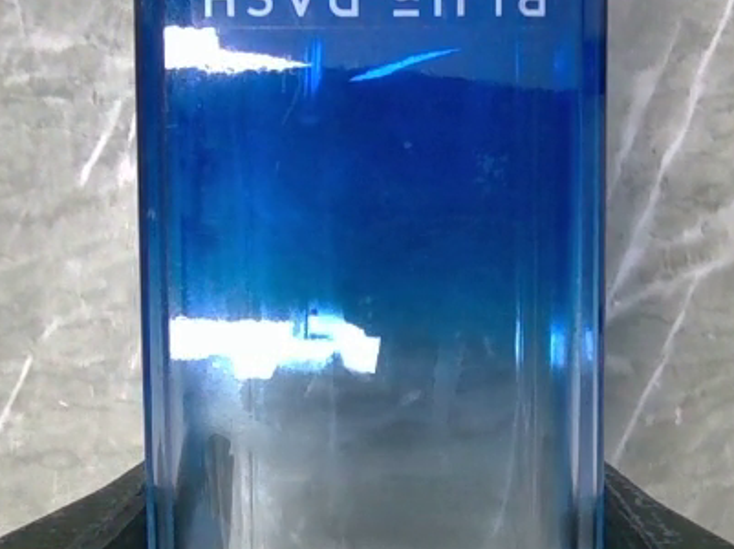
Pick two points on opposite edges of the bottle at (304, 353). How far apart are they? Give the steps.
Physical span ≈ 5.7 cm
Endpoints: (145, 353), (599, 353)
Span in the image = 599 − 145 = 454 px
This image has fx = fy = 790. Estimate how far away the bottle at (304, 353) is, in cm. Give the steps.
Depth = focal length × physical span ÷ span in the image = 790 × 5.7 ÷ 454 = 9.9 cm
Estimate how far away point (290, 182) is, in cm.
9.6
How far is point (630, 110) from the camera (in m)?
0.206
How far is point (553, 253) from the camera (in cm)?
9.8
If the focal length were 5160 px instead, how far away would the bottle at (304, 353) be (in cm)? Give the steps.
Depth = focal length × physical span ÷ span in the image = 5160 × 5.7 ÷ 454 = 64.8 cm
